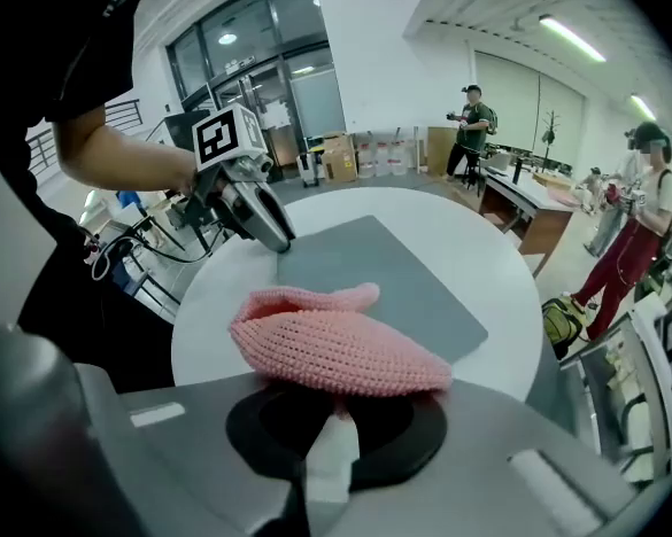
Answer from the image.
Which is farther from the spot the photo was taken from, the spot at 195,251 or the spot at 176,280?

The spot at 195,251

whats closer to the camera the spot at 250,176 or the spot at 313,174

The spot at 250,176

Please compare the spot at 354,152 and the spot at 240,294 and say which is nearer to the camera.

The spot at 240,294

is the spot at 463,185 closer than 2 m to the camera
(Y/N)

N

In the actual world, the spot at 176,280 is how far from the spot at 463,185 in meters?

4.53 m

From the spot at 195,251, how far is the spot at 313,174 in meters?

2.27 m

